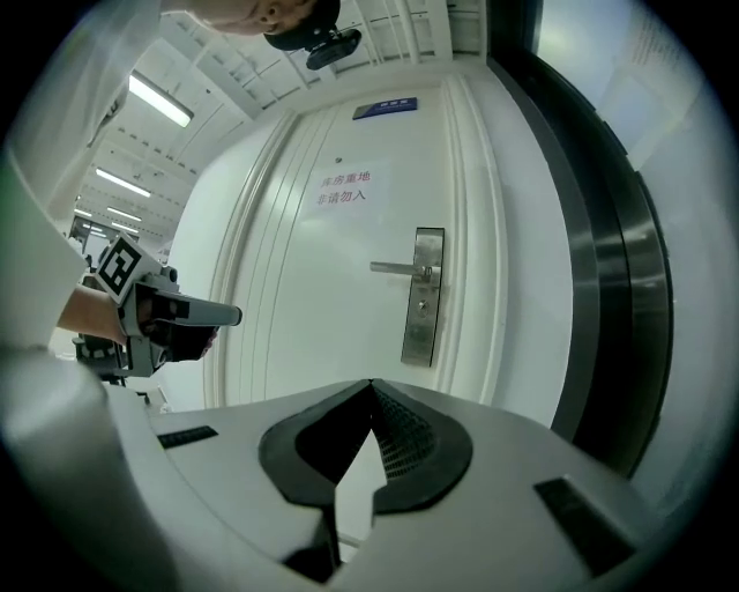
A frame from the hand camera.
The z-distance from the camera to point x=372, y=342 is 42.8 centimetres.
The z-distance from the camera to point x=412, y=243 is 43.7 centimetres.
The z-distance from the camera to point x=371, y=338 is 43.1 centimetres.
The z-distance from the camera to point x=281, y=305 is 54.1 centimetres.
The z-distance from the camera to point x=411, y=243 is 43.7 centimetres.
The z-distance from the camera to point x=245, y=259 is 64.9 centimetres.
